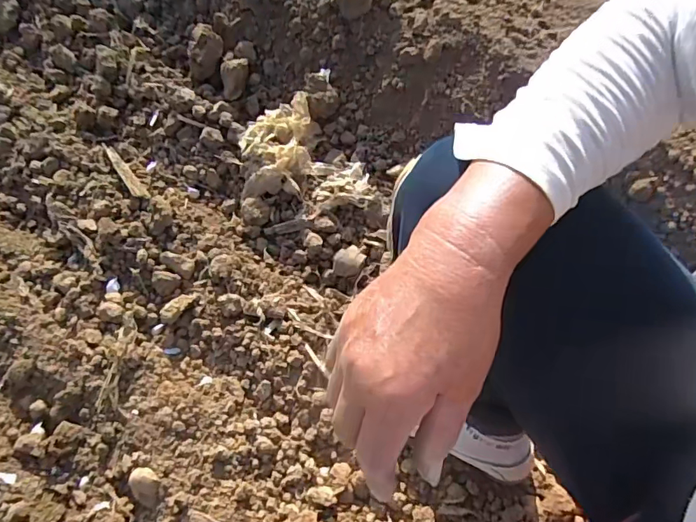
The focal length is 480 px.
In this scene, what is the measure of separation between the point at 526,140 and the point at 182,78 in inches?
30.22

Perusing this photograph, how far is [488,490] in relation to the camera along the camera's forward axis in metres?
0.588

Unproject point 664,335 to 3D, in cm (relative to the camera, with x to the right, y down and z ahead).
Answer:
(26.9, 6.4, 41.2)

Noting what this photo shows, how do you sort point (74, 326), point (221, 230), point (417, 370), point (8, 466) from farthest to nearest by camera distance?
point (221, 230) → point (74, 326) → point (8, 466) → point (417, 370)

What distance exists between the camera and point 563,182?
244mm

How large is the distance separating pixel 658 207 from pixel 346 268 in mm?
437

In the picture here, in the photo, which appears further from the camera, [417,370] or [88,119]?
[88,119]

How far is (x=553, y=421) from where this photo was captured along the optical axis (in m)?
0.433

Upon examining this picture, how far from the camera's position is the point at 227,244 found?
731 mm

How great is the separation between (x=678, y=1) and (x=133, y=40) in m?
0.900

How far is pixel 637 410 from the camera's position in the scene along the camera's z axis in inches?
16.25

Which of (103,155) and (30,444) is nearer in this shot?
(30,444)

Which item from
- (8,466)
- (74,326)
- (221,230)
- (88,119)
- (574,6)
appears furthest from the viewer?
(574,6)

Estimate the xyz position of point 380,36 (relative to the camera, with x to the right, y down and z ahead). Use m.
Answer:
(0.052, -0.363, 0.783)

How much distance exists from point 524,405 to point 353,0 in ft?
2.132

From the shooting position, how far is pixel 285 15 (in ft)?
2.704

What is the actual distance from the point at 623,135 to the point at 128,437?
61.3 cm

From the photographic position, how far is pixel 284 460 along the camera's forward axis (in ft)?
1.996

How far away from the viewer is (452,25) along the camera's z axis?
744 millimetres

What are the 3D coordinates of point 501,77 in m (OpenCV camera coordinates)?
(0.227, -0.271, 0.718)

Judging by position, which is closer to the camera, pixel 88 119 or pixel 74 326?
pixel 74 326

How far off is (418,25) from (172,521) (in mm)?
767

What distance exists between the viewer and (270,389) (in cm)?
65.0
